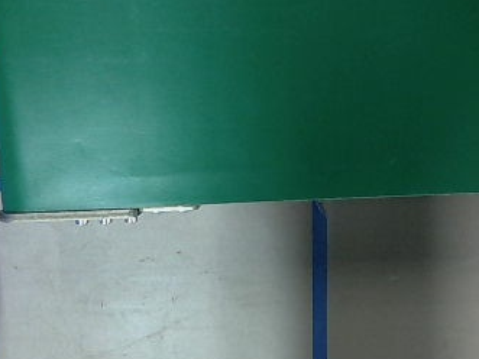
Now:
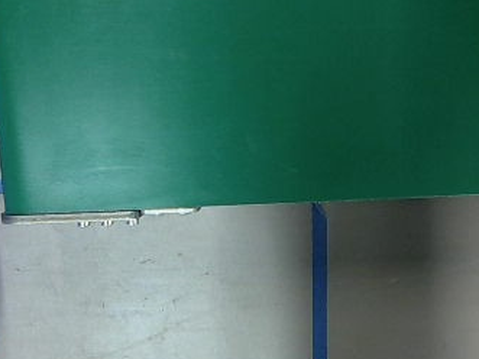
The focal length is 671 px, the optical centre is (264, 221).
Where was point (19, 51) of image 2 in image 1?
[16, 48]
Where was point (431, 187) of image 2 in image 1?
[432, 185]
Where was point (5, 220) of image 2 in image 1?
[2, 218]
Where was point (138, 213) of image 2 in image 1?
[136, 211]
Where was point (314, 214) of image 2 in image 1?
[314, 212]
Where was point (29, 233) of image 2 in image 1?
[27, 231]
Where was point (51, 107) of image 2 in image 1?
[49, 105]
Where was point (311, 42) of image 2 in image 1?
[311, 39]
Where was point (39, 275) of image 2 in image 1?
[38, 274]
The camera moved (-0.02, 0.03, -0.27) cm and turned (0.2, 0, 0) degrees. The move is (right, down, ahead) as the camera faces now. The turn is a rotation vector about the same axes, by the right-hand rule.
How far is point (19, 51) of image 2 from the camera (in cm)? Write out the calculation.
Match in image 1: (16, 48)
Lens distortion: small
Without the rotation = (16, 48) rotated by (-0.2, 0, 0) degrees = (16, 50)
Parallax in x = 16 - 19 = -3 px, too small to triangulate
Depth ≈ 37.0 cm
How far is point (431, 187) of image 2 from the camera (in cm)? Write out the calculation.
Match in image 1: (432, 185)
Lens distortion: small
Without the rotation = (432, 185) rotated by (-0.2, 0, 0) degrees = (432, 187)
Parallax in x = 432 - 431 = 1 px, too small to triangulate
Depth ≈ 38.1 cm
